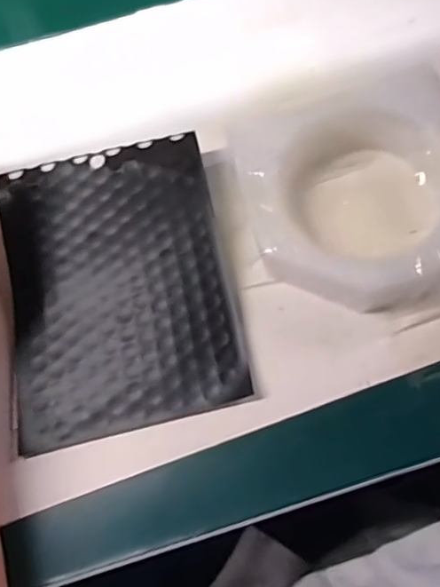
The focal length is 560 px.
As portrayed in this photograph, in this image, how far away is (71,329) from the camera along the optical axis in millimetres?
352

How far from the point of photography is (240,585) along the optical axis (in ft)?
1.349

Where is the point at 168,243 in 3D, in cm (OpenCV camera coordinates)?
(-3.1, -3.4, 35.3)

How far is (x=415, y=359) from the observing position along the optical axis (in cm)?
32.3

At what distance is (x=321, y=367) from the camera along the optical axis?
33.1 cm

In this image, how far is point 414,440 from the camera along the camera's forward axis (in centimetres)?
31.2

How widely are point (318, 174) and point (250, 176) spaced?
0.168 ft

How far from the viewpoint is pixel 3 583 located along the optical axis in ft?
1.004

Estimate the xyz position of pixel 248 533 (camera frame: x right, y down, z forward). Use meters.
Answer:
(0.023, 0.167, 0.426)

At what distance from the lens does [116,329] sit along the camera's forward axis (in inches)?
13.67

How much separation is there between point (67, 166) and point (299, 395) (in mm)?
206

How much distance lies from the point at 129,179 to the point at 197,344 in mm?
114

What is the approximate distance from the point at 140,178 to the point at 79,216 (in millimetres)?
46

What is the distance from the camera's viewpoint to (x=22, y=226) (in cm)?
36.1

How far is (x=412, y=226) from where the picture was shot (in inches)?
13.71

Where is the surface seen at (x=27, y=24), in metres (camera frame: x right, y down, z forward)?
(-0.288, -0.407, 0.809)

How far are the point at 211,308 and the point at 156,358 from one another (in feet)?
0.141

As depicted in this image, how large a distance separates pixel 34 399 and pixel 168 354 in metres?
0.080
